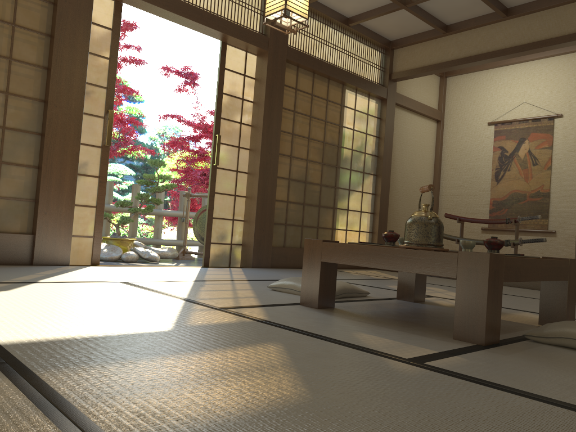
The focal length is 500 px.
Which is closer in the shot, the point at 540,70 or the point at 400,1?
the point at 400,1

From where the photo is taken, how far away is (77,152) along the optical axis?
3836 millimetres

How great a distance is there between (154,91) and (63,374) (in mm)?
10593

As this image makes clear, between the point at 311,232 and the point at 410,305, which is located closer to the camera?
the point at 410,305

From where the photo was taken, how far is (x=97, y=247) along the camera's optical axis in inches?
163

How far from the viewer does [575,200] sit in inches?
239

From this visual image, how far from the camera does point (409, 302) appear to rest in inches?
122

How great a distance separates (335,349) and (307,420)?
66 centimetres

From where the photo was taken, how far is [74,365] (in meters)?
1.24

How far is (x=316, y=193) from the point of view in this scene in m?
5.78

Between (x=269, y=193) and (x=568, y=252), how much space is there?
3.79m

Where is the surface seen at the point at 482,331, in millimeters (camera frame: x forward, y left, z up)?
(1889, -736, -436)

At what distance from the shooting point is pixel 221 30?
15.5 ft

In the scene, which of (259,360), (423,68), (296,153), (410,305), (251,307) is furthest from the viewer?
(423,68)

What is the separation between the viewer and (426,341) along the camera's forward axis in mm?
1893

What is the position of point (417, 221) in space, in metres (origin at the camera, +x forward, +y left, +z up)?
(2.21, -0.57, -0.03)

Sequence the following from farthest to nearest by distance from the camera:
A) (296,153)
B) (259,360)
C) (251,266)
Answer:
(296,153), (251,266), (259,360)

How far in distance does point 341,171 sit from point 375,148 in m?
0.75

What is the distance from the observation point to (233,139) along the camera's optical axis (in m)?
5.09

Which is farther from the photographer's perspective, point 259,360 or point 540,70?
point 540,70

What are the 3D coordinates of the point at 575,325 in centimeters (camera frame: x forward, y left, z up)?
(204, -117, -45)

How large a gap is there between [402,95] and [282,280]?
4.36 m

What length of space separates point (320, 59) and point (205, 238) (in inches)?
95.6
